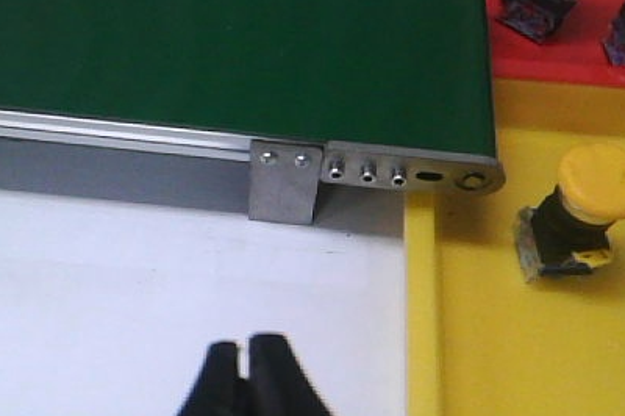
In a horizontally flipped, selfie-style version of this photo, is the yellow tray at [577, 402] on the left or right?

left

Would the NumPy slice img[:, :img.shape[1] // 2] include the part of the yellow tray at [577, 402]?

no

